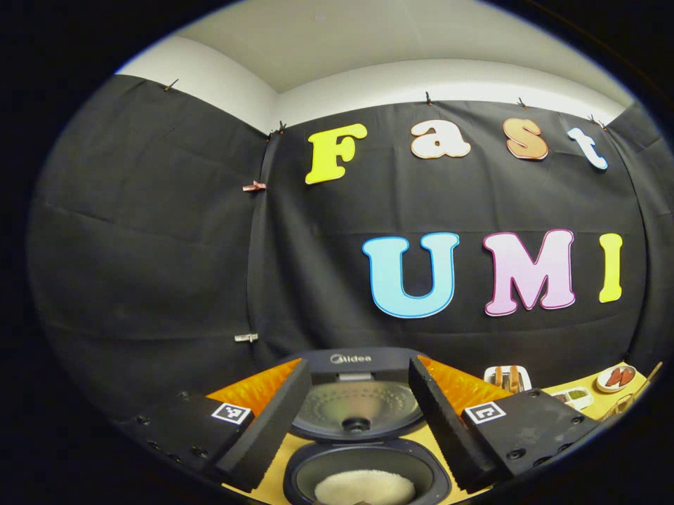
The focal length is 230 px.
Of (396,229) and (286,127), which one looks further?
(286,127)

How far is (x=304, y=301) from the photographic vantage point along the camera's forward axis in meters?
0.818

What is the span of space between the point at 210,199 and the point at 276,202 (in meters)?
0.312

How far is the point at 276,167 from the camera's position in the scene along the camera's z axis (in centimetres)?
105.4

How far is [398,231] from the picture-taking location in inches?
29.05

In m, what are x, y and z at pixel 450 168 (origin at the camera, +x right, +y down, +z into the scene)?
(0.400, -0.349, 0.681)

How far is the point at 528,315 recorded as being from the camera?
483 millimetres

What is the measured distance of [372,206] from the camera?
0.794 m

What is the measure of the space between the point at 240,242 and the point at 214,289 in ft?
0.845

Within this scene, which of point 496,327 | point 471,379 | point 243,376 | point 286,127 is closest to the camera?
point 471,379

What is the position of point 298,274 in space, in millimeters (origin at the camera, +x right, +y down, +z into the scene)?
(-150, 95, 846)

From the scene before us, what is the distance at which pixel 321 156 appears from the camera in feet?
3.046

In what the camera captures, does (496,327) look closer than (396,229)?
Yes

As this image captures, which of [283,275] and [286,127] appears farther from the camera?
[286,127]

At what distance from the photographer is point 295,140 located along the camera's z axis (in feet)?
3.426

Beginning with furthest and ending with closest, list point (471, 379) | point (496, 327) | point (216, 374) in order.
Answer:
point (216, 374) → point (496, 327) → point (471, 379)

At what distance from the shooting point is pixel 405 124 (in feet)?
2.593

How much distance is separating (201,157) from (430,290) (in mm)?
1040

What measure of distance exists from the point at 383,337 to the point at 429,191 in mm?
592

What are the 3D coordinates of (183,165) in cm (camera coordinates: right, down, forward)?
(-59.6, -37.1, 64.4)

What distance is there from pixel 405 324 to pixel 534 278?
467mm

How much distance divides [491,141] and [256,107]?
1.338 meters

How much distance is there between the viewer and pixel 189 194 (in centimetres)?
68.0
